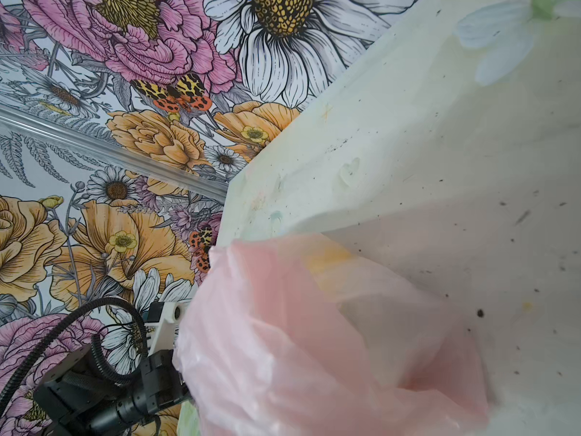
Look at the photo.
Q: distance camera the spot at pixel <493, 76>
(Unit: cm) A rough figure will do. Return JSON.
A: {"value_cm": 19}
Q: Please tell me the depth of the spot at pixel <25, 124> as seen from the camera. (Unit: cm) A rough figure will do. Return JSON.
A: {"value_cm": 65}
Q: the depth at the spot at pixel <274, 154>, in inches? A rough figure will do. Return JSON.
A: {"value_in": 22}
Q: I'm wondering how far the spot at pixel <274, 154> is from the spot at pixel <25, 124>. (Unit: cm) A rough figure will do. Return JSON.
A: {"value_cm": 66}
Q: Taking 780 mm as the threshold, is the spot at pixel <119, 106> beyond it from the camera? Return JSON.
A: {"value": false}
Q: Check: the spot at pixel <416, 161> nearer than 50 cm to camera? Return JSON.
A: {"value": true}
